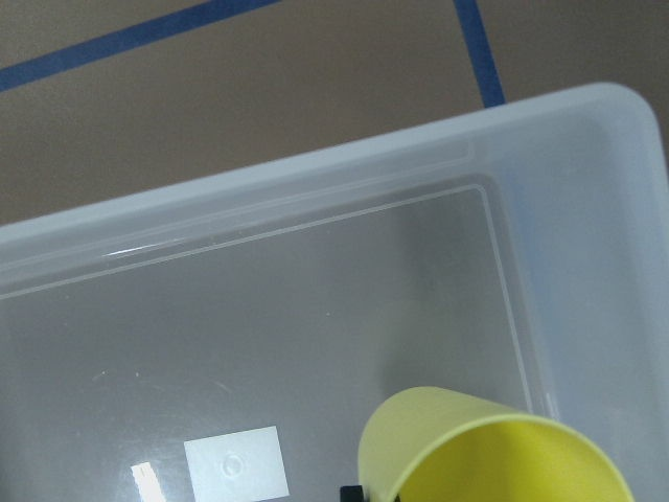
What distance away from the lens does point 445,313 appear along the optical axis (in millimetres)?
227

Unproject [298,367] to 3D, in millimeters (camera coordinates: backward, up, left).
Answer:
(-230, -54, 17)

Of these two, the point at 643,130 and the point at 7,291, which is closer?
the point at 643,130

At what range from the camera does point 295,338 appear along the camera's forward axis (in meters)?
0.229

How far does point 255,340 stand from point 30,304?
0.352 ft

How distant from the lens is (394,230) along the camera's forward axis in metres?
0.225

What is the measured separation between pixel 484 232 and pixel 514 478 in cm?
10.7

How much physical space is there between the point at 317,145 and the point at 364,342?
94 millimetres

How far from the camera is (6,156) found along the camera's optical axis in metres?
0.227

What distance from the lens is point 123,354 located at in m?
0.230

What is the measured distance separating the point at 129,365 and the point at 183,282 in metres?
0.048

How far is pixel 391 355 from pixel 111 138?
0.165 meters

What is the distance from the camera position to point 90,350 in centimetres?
23.0

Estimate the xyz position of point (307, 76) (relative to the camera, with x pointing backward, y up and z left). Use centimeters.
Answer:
(-22.4, 8.1, 1.2)

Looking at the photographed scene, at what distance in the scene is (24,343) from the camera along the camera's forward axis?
9.06 inches

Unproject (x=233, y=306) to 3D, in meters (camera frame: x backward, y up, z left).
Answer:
(-0.228, -0.025, 0.048)

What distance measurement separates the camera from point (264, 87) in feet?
0.735

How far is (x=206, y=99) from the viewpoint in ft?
0.737

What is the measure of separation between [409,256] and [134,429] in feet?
0.507

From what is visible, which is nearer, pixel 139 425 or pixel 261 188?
pixel 261 188

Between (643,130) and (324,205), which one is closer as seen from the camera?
(643,130)
